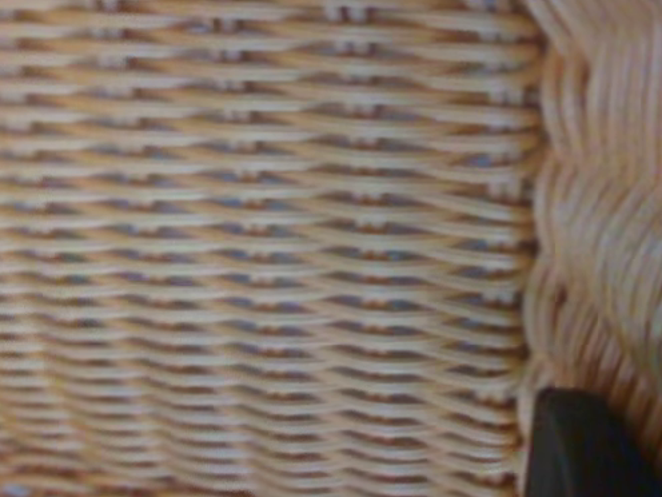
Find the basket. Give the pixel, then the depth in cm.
<206, 251>, 17.3 cm

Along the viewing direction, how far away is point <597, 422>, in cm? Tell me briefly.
The camera is 11.2 cm from point <597, 422>.

